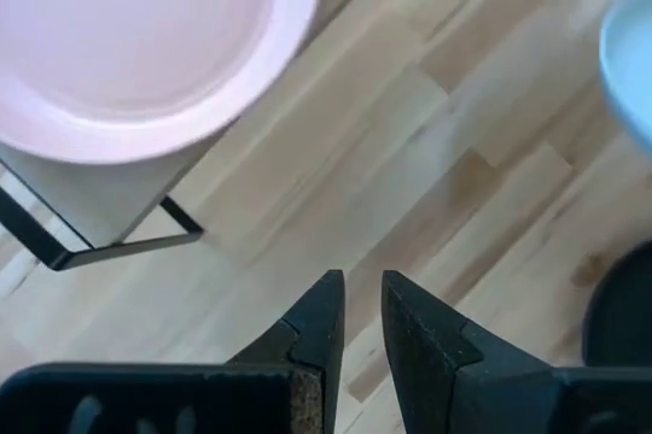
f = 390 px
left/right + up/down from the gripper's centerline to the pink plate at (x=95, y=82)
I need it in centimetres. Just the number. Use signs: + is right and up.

-12.8, +5.4

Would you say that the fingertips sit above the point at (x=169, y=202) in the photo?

no

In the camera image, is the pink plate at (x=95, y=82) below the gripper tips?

no

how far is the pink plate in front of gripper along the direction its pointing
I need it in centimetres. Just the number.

10.8

